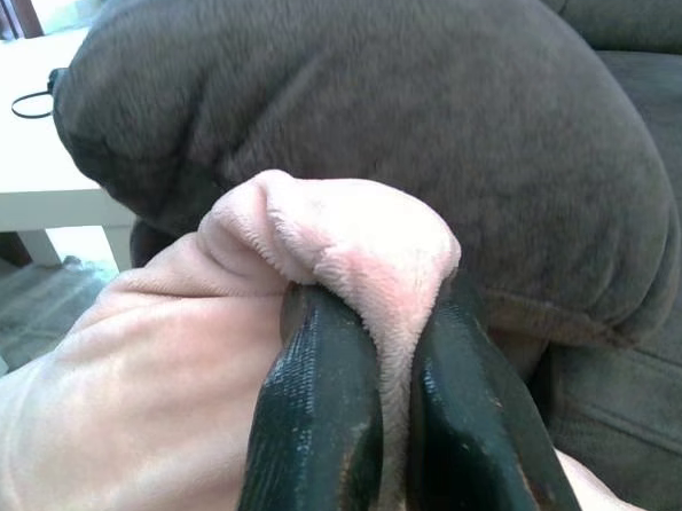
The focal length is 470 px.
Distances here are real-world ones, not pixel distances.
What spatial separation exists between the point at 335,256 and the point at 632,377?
0.773 feet

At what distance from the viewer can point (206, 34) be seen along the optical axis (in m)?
0.142

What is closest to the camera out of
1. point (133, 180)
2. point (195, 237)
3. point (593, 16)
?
point (195, 237)

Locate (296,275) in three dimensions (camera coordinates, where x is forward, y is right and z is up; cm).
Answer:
(8.1, -0.8, -0.3)

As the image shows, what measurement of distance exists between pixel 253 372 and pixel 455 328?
58 millimetres

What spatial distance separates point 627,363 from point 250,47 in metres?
0.232

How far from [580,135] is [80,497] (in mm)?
167

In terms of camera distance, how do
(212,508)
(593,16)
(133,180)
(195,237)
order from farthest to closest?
(593,16) > (133,180) > (195,237) > (212,508)

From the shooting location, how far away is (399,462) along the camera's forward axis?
0.216 feet

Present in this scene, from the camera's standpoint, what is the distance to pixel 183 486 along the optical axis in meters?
0.100

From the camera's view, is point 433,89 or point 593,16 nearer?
point 433,89

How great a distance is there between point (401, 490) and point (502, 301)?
0.356ft

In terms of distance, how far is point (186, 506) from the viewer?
3.90 inches

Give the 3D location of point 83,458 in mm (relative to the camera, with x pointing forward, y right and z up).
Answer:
(106, -58, -46)

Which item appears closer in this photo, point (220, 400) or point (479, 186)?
point (220, 400)

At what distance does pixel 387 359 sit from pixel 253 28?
0.387 feet

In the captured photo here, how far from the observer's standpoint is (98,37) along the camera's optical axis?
0.154 m

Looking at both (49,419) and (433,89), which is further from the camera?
(433,89)

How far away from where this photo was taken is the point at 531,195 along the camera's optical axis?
143mm

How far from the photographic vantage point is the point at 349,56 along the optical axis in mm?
137

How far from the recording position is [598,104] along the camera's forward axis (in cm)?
15.2

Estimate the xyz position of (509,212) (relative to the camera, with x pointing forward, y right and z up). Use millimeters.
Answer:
(144, 52, 14)

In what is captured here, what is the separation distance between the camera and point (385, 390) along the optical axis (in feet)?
0.208
